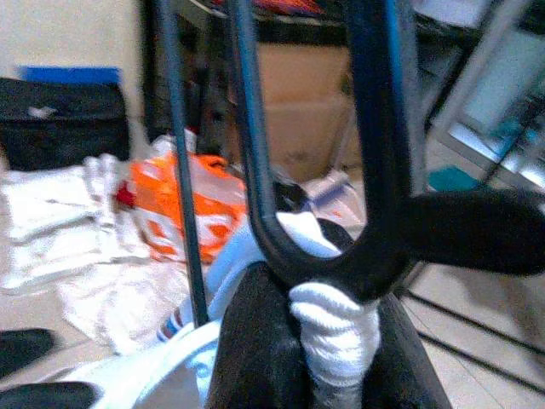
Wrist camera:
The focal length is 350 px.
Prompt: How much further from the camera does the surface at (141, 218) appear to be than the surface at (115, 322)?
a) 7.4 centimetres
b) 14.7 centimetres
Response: b) 14.7 centimetres

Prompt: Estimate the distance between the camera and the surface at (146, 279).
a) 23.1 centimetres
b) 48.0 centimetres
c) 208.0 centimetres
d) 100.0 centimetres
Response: d) 100.0 centimetres

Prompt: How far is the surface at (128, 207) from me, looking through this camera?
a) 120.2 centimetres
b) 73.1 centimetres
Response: a) 120.2 centimetres

